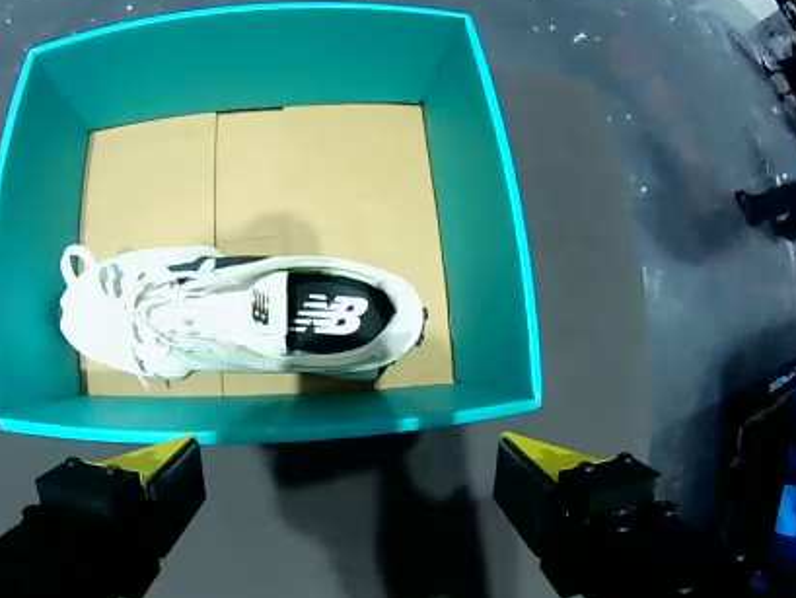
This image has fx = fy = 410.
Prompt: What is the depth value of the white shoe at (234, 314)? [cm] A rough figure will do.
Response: approx. 25 cm

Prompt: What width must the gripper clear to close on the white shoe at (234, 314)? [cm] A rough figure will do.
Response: approx. 8 cm

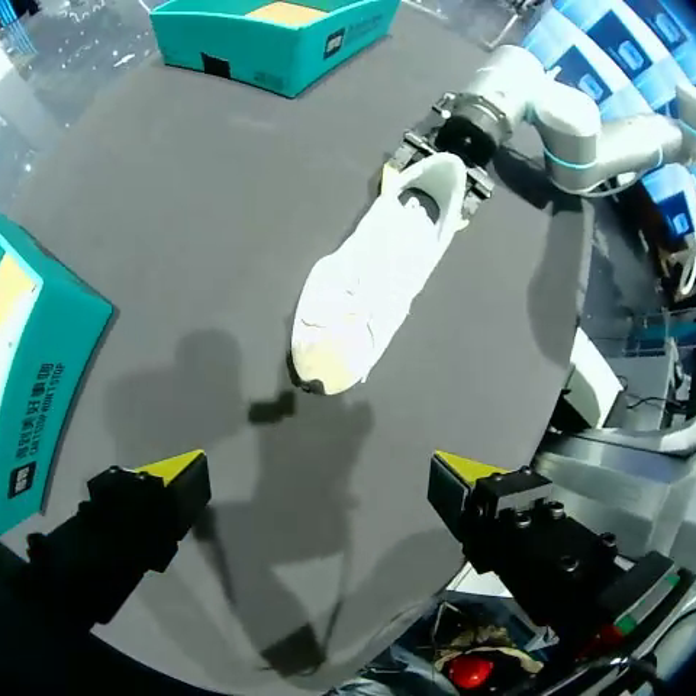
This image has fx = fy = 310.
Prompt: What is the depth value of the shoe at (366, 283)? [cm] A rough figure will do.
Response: approx. 28 cm

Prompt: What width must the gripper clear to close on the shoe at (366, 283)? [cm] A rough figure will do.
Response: approx. 9 cm

